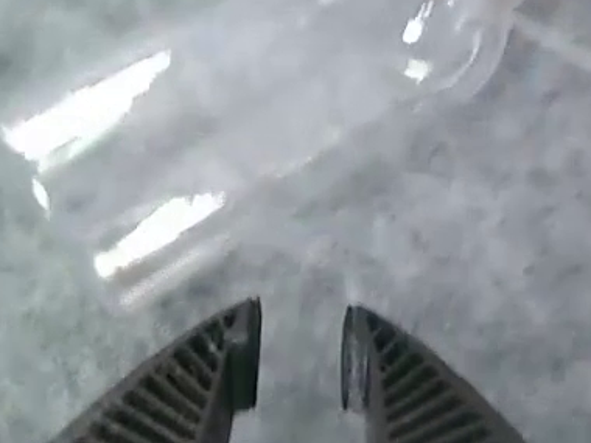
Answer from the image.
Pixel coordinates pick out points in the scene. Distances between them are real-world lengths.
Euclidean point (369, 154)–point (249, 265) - 0.036 m
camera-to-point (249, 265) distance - 0.151 m
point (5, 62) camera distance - 0.155 m
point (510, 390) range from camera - 0.150 m
